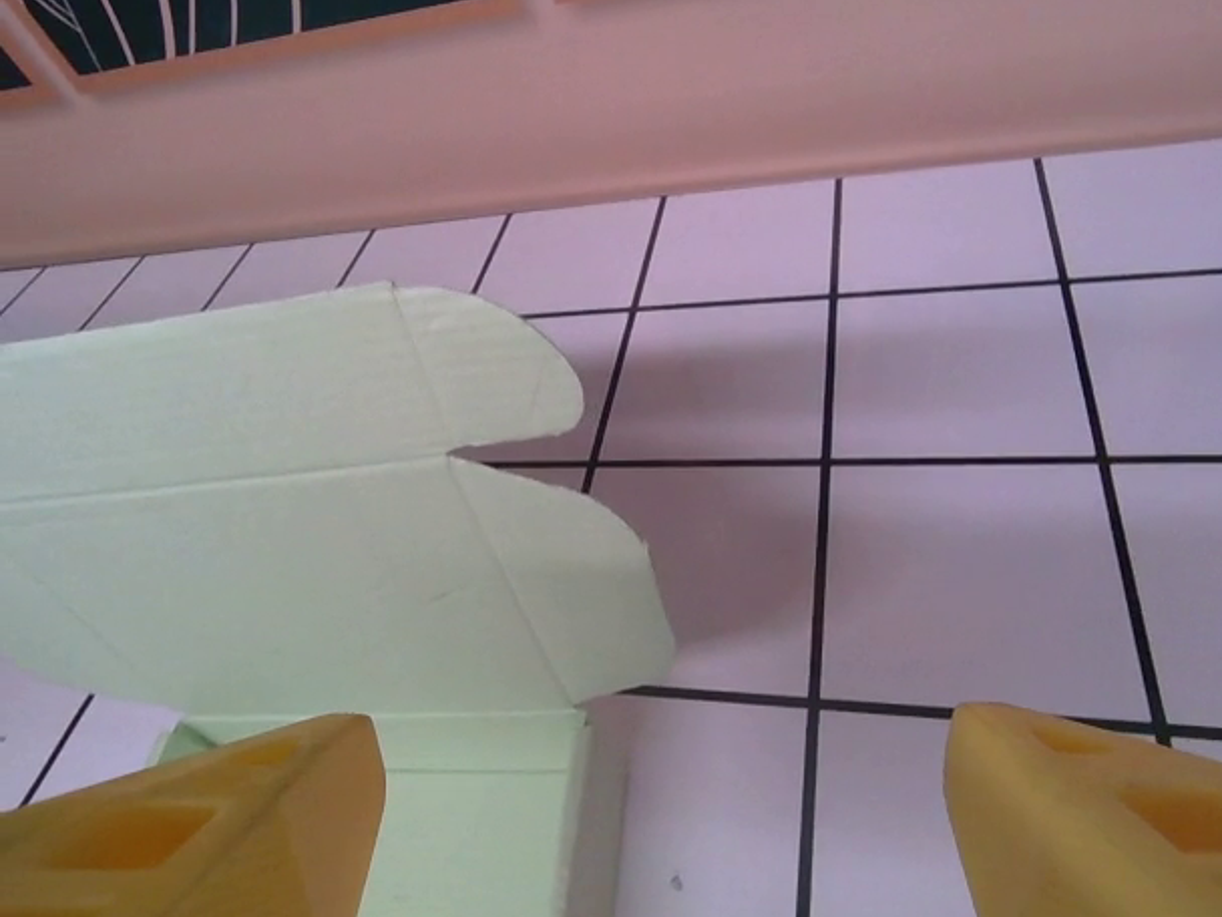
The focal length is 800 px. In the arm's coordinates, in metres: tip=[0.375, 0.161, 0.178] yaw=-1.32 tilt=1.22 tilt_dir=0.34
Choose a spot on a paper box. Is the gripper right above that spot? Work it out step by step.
Paper box: pixel (252, 541)
Spot straight below the gripper: below the image
Gap right in the image ≈ -0.112 m
Gap up in the image ≈ 0.080 m
Image right, in the arm's axes = (cos(yaw), sin(yaw)) = (cos(-1.32), sin(-1.32)) = (0.248, -0.969)
Image up, in the arm's axes = (-sin(yaw), cos(yaw)) = (0.969, 0.248)
Move = gap right · image right + gap up · image up = -0.112 · (0.248, -0.969) + 0.080 · (0.969, 0.248) = (0.050, 0.128) m
Target = tip + move = (0.375, 0.161) + (0.050, 0.128) = (0.425, 0.289) m
Length of the move = √(0.050² + 0.128²) = 0.137 m
Lined up (within 0.02 m)? 0.137 ≥ 0.02, so no
